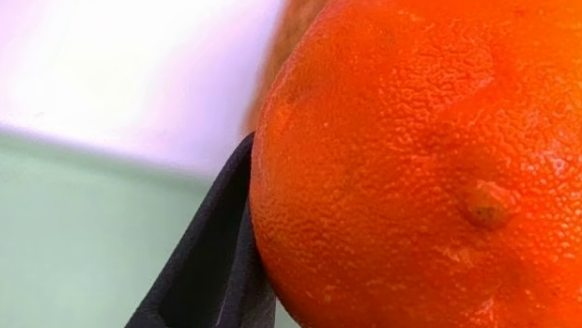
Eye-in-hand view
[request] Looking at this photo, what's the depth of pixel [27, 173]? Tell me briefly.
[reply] The depth is 34.9 cm.
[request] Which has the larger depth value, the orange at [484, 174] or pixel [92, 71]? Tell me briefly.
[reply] Pixel [92, 71], I'd say.
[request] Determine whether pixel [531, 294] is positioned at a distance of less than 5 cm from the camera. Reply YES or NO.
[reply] NO
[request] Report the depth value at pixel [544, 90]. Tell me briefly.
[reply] Maybe 6.7 cm.
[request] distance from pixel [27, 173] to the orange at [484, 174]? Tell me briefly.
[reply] Around 32.3 cm, point to point.
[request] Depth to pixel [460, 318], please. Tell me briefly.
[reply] Somewhere near 6.9 cm.
